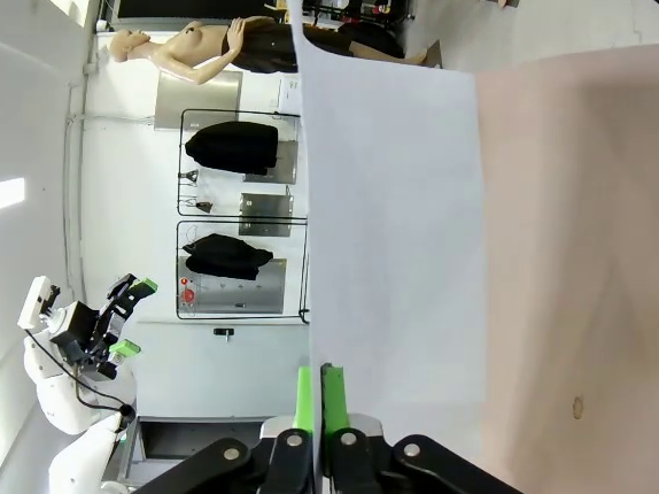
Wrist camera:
Q: Which is the far one, pixel (48,186) or pixel (162,333)?
A: pixel (162,333)
Q: 0.6 meters — is pixel (487,442) closer than that to the camera? Yes or no?
A: yes
Q: How far apart are pixel (227,131) and pixel (646,261) in real space, point to point (metres)?
A: 3.65 meters
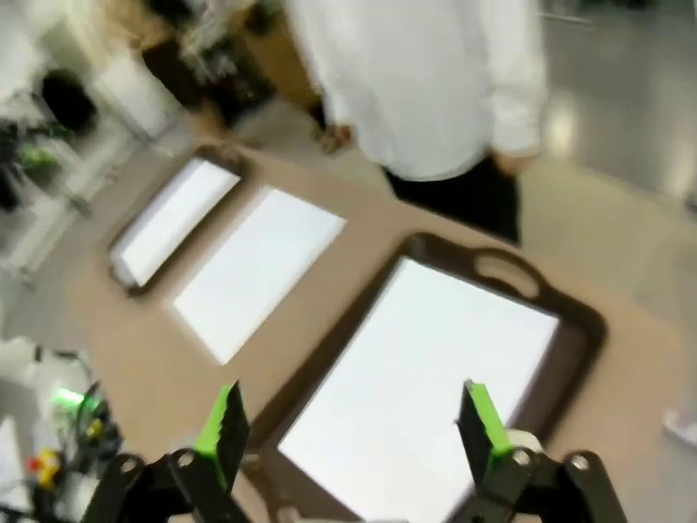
Q: Which is the far one, pixel (45,69) or pixel (253,457)?
A: pixel (45,69)
Q: 0.2 meters — is pixel (606,424) closer than that to the camera? Yes or no?
A: no
Q: How far apart are pixel (253,457) and pixel (613,442) in real space, point to point (metres)?
A: 0.42 meters
